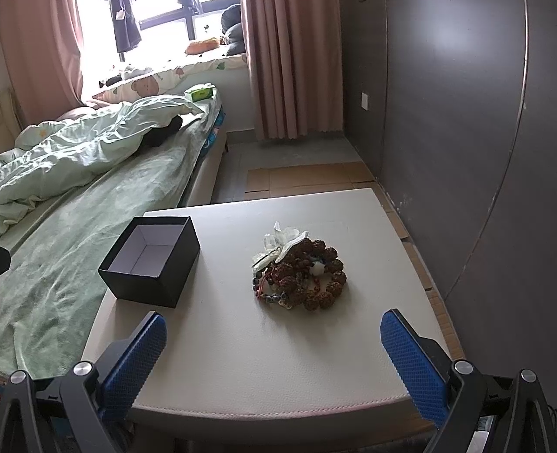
Prompt: Can you tell if pixel x=371, y=57 is closer to the camera than pixel x=120, y=366?
[1] Yes
[2] No
Response: [2] No

Prompt: Pixel x=248, y=66 — depth?
[1] 75.4 centimetres
[2] 38.6 centimetres
[3] 147.5 centimetres
[4] 19.7 centimetres
Response: [3] 147.5 centimetres

Prompt: Does the gap between the lens and pixel x=121, y=96 exceed 300 centimetres?
[1] Yes
[2] No
Response: [2] No

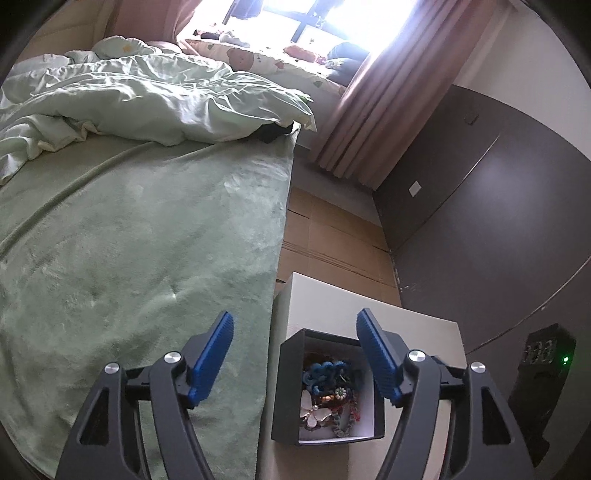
Prompt: Can you tell if pixel x=167, y=180 is closer to the camera than pixel x=376, y=294?
[1] No
[2] Yes
Response: [2] Yes

Prompt: Pixel x=311, y=96 — depth?
[1] 28.0 centimetres
[2] 60.0 centimetres
[3] 128.5 centimetres
[4] 275.5 centimetres
Response: [3] 128.5 centimetres

Prompt: Does the gap between the lens and pixel x=463, y=168 exceed 200 centimetres?
[1] Yes
[2] No
Response: [2] No

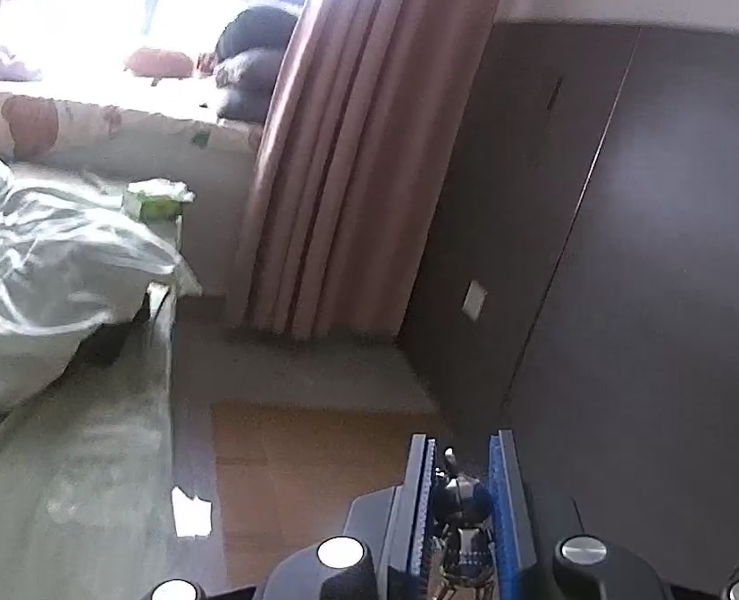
Prompt: Can you tell if pixel x=531, y=432 is closer to the camera than pixel x=346, y=365?
[1] No
[2] Yes
Response: [2] Yes

Prompt: Pixel x=376, y=484 — depth?
[1] 129.7 centimetres
[2] 323.4 centimetres
[3] 204.8 centimetres
Response: [1] 129.7 centimetres

Prompt: Does the gap between the lens and pixel x=125, y=258 exceed 35 centimetres?
[1] Yes
[2] No
Response: [1] Yes

